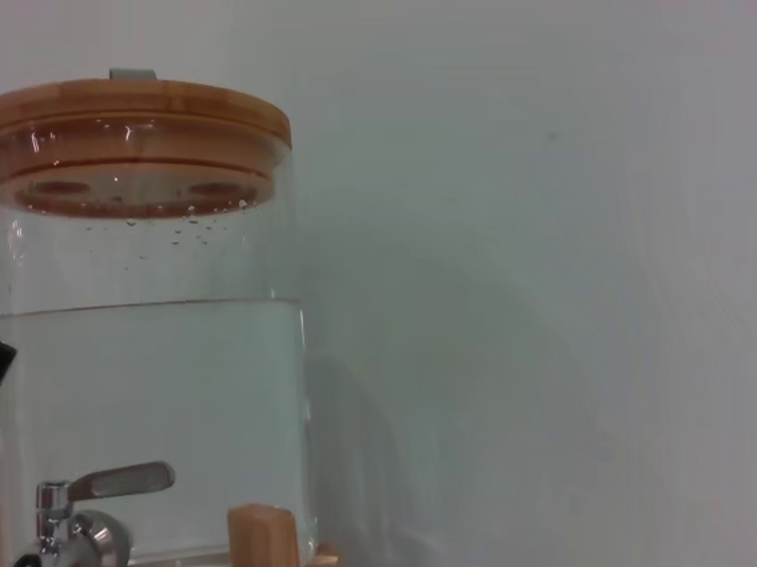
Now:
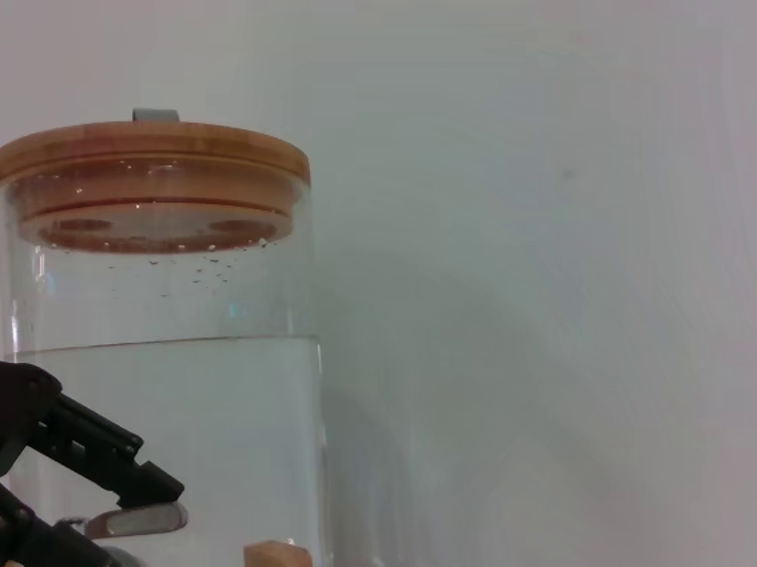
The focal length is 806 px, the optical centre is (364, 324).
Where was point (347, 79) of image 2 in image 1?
[329, 40]
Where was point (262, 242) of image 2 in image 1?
[242, 204]
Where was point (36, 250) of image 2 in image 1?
[12, 212]
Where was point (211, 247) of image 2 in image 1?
[190, 208]
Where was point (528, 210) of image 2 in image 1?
[511, 173]
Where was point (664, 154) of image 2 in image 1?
[647, 115]
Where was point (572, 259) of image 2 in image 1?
[555, 222]
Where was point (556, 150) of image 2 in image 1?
[539, 112]
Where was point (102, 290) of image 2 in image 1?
[80, 253]
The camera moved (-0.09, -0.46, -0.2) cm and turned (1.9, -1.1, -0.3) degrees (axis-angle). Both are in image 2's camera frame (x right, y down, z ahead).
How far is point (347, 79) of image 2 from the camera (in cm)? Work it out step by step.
Same point in image 1: (329, 40)
Lens distortion: small
With the camera's turn undone = (329, 40) rotated by (-1.9, 1.1, 0.3) degrees = (346, 70)
Parallax in y = 70 - 79 = -9 px, too small to triangulate
Estimated depth ≈ 50.3 cm
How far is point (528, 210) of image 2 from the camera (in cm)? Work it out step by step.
Same point in image 1: (511, 173)
Lens distortion: small
With the camera's turn undone = (511, 173) rotated by (-1.9, 1.1, 0.3) degrees = (527, 201)
Parallax in y = 201 - 210 = -9 px, too small to triangulate
Estimated depth ≈ 43.8 cm
